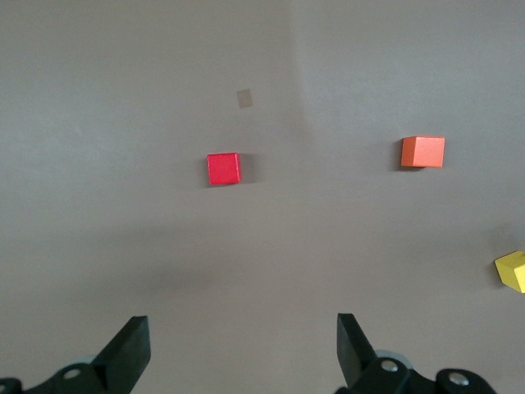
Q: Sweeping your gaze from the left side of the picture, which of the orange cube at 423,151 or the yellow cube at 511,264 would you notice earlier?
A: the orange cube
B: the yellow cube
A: A
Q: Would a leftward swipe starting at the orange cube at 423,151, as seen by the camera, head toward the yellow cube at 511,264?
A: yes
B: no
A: B
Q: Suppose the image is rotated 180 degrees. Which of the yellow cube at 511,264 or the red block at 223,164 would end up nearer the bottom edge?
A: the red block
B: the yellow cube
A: A
